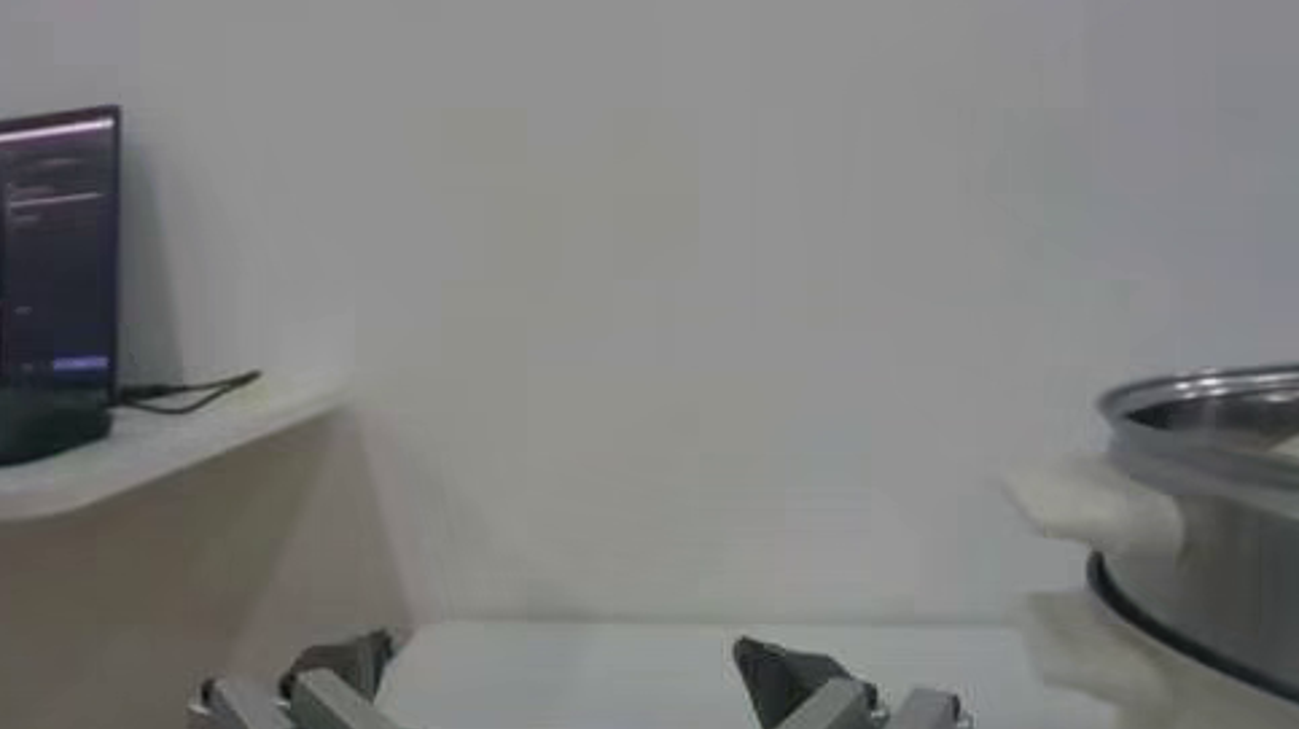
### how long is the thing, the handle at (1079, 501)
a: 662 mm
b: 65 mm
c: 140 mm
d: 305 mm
b

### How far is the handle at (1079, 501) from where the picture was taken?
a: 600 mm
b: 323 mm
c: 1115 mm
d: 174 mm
b

